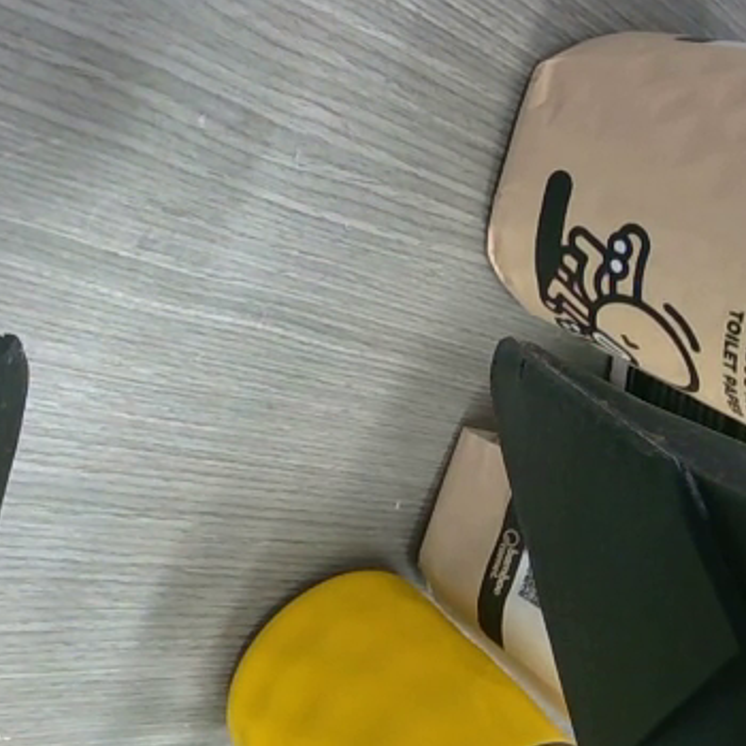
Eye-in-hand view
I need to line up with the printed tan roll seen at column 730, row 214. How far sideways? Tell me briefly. About 11.2 centimetres to the right, I think.
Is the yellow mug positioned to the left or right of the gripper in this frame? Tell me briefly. Hmm, right.
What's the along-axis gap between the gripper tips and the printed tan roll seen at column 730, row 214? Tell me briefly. About 5.0 centimetres, forward only.
